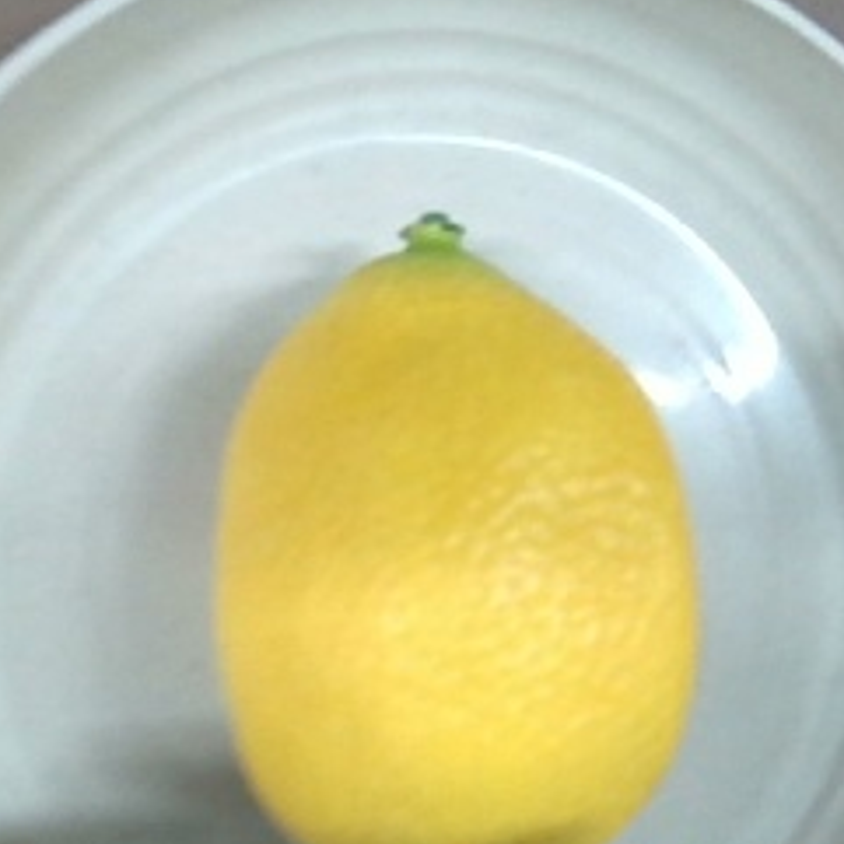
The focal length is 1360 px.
(1) Quick check: width of the lemon?
A. 6.7 centimeters B. 0.7 centimeters C. 1.4 centimeters D. 3.1 centimeters
Solution: A
(2) Give me the depth of the lemon.
A. 116.8 centimeters B. 14.8 centimeters C. 29.5 centimeters D. 58.7 centimeters
Solution: B
(3) Looking at this photo, what's the depth of the plate?
A. 13.9 centimeters B. 19.4 centimeters
Solution: B
